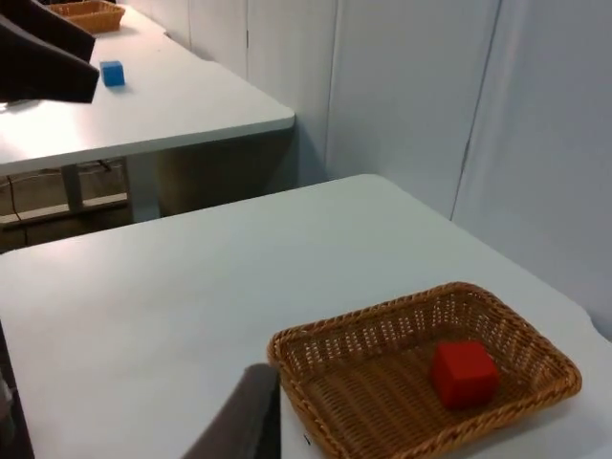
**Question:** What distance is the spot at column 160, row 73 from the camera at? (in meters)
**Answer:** Maybe 1.547 meters.

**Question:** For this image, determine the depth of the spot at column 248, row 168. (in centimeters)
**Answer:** Depth: 163.7 centimeters.

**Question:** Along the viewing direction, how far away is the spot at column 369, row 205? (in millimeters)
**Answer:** Maybe 1015 millimeters.

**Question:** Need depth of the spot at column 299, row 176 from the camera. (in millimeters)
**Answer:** Depth: 1393 millimeters.

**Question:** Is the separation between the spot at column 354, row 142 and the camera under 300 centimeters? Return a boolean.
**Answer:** true

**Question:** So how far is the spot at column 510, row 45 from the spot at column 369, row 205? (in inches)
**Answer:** I get 13.3 inches.

